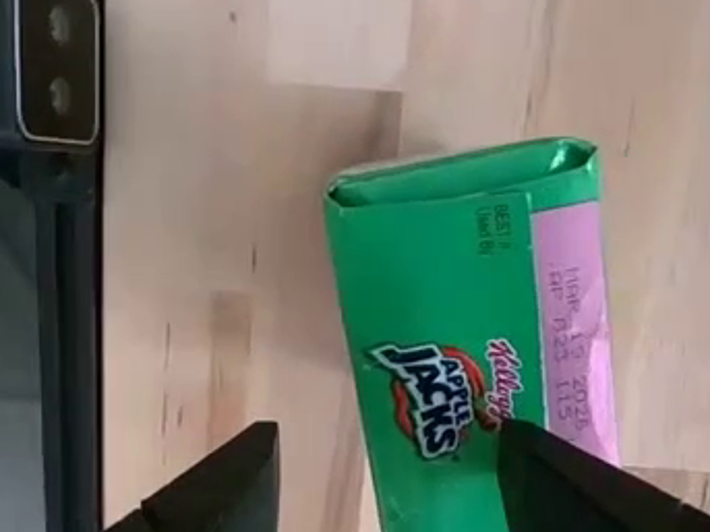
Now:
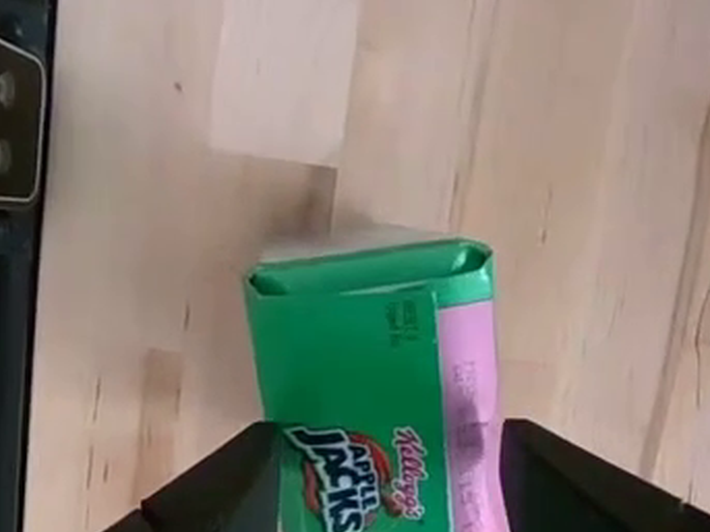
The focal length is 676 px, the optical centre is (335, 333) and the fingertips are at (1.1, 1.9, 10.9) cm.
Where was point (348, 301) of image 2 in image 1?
[436, 208]
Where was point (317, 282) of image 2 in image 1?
[403, 190]
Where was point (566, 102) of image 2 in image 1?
[649, 4]
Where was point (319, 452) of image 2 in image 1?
[411, 370]
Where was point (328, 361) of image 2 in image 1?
[414, 279]
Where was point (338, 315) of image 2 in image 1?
[426, 224]
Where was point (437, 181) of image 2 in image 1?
[509, 101]
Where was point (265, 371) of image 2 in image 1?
[349, 290]
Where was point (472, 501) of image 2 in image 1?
[573, 416]
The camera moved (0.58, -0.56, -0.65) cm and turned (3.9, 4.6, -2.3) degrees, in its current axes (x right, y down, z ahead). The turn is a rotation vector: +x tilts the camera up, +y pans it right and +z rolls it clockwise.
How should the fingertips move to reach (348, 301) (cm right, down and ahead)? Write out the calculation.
In image 1: (436, 208)
Lens distortion: small
Corrected for the turn = (436, 208) rotated by (-3.9, -4.6, 2.3) degrees = (384, 259)
Parallax in y = 259 - 301 = -42 px
Pixels from centre = 259 - 333 = -74 px
Depth = (focal length * move down - pixels from centre * move ahead) / parallax = (676 * (-0.56) - (-74) * (-0.65)) / (-42) = (-378.56 - 48.1) / (-42) = -426.66 / (-42) = 10.2 cm
Right of the camera = (x - centre x) * depth / focal length = (348 - 335) * 10.2 / 676 = 0.2 cm
Down from the camera = (y - centre y) * depth / focal length = (301 - 333) * 10.2 / 676 = -0.5 cm
Offset = (right, down, depth) - fingertips = (0.2, -0.5, 10.2) - (1.1, 1.9, 10.9) = (-0.9, -2.4, -0.7) cm
Between the fingers? no
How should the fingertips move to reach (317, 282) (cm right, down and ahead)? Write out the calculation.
In image 1: (403, 190)
Lens distortion: small
Corrected for the turn = (403, 190) rotated by (-3.9, -4.6, 2.3) degrees = (353, 240)
Parallax in y = 240 - 282 = -42 px
Pixels from centre = 240 - 333 = -93 px
Depth = (focal length * move down - pixels from centre * move ahead) / parallax = (676 * (-0.56) - (-93) * (-0.65)) / (-42) = (-378.56 - 60.45) / (-42) = -439.01 / (-42) = 10.5 cm
Right of the camera = (x - centre x) * depth / focal length = (317 - 335) * 10.5 / 676 = -0.3 cm
Down from the camera = (y - centre y) * depth / focal length = (282 - 333) * 10.5 / 676 = -0.8 cm
Offset = (right, down, depth) - fingertips = (-0.3, -0.8, 10.5) - (1.1, 1.9, 10.9) = (-1.4, -2.7, -0.4) cm
Between the fingers? no
